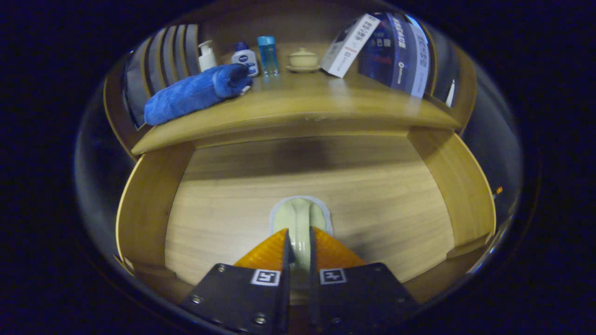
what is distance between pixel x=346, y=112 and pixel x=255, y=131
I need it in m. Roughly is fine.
Estimated: 0.18 m.
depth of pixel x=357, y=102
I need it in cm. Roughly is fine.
Roughly 16 cm from the viewpoint.
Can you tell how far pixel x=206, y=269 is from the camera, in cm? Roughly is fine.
It's about 13 cm away.
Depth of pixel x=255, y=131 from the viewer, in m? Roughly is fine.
Roughly 0.26 m from the viewpoint.
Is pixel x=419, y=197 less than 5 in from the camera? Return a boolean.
False
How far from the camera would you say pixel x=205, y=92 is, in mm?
Roughly 135 mm.
